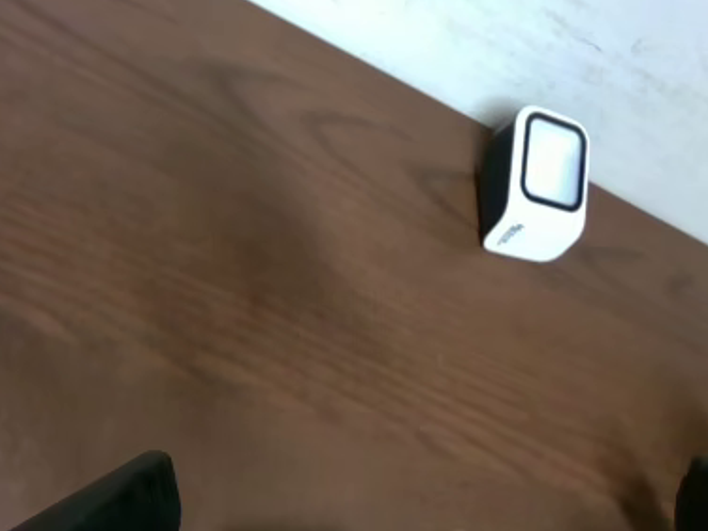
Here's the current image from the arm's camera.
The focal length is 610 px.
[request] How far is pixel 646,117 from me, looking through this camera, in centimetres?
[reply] 58.6 centimetres.
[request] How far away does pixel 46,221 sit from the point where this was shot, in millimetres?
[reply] 421 millimetres.
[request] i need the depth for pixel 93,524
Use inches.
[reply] 3.1 inches.
